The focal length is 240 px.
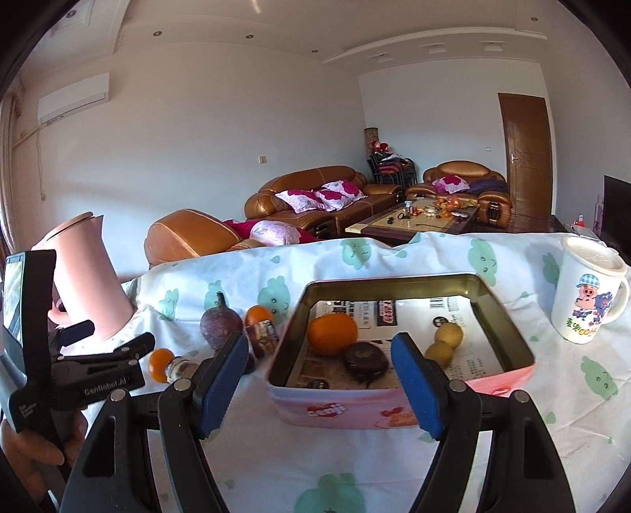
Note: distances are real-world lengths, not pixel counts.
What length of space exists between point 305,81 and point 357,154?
1.637 meters

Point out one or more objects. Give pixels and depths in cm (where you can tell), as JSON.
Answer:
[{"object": "dark round fruit", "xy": [365, 361], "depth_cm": 18.6}, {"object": "pink rectangular tin box", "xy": [339, 410], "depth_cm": 14.3}, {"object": "lid", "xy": [594, 254]}]

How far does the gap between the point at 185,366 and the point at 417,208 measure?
212.5cm

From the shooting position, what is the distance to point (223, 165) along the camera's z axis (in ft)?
7.683

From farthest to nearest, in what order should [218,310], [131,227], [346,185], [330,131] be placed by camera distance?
[330,131]
[346,185]
[131,227]
[218,310]

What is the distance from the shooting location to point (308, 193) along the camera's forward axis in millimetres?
2531

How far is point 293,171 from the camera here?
3.059m

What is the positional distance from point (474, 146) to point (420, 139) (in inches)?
38.56

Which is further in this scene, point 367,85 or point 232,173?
point 367,85

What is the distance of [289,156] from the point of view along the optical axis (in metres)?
2.967

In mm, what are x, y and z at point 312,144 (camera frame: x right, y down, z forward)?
(-88, -1862, 3207)

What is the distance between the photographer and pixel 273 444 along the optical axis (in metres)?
0.146

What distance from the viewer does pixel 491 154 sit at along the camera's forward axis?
2.877 meters

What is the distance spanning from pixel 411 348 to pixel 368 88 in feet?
16.869

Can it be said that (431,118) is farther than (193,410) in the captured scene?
Yes

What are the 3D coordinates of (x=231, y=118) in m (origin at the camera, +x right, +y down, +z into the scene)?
(-0.995, -1.759, 2.258)

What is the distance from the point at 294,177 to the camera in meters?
2.840

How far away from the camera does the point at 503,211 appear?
238.2 centimetres
